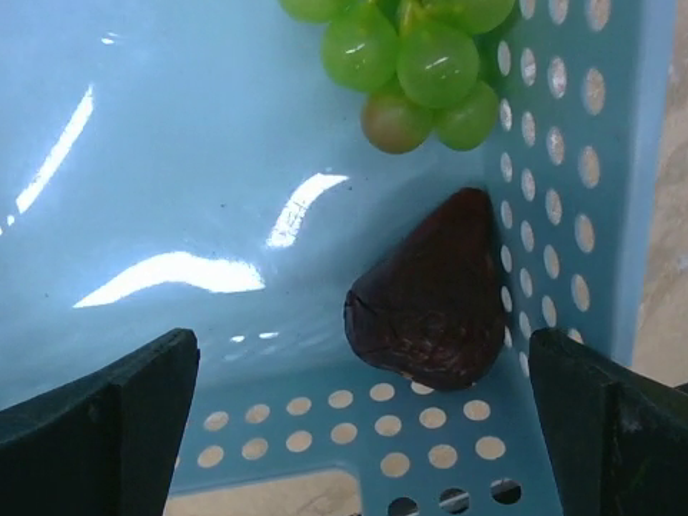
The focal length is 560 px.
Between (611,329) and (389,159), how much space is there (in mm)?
88

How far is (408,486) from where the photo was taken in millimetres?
158

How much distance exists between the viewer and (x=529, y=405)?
0.17m

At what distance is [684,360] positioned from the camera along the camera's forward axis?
0.744 feet

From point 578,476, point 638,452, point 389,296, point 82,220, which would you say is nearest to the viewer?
point 638,452

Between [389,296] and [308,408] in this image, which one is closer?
[389,296]

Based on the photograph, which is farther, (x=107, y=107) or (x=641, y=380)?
(x=107, y=107)

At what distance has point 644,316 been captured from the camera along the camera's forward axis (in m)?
0.21

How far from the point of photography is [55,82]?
0.536 feet

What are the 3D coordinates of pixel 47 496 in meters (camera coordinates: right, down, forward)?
(-0.043, 0.034, 0.080)

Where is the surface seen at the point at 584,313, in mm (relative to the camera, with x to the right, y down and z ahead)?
(56, 13, 128)

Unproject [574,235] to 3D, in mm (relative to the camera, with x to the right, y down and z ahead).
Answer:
(52, -5, 126)

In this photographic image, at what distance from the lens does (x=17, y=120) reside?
0.17 meters

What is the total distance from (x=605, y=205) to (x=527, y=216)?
0.138ft

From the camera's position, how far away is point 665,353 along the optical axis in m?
0.22

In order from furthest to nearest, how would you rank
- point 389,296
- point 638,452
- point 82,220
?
point 82,220
point 389,296
point 638,452

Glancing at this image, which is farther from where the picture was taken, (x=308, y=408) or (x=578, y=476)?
(x=308, y=408)

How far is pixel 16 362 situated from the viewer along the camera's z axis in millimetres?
203

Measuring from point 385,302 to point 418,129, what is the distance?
5.0 cm

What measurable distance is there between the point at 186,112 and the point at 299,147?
3.4cm

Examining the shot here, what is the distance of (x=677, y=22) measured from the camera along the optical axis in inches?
6.55

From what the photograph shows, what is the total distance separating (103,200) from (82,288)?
0.03 m

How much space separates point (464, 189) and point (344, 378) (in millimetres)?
79
